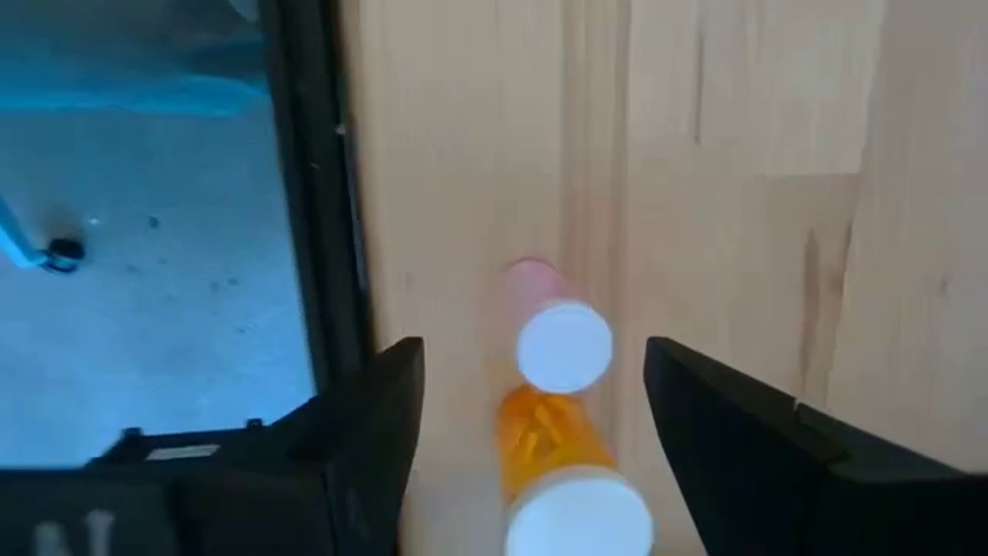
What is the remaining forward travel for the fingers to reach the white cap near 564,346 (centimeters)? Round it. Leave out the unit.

3

